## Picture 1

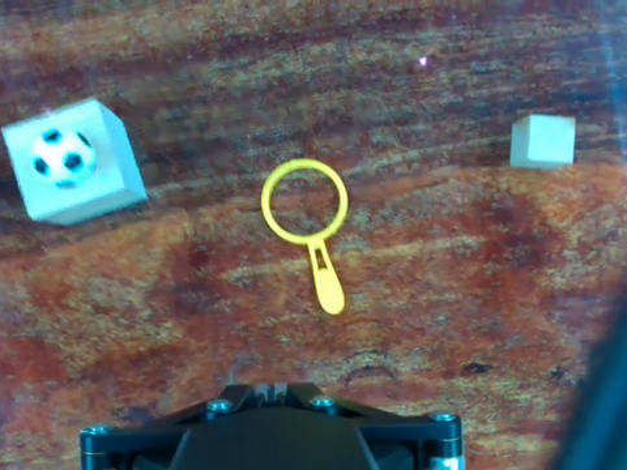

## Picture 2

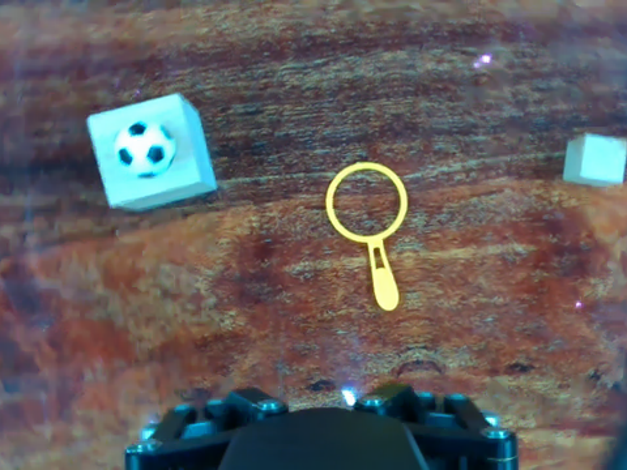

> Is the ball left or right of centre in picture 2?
Left
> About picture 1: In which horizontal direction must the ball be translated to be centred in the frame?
Right
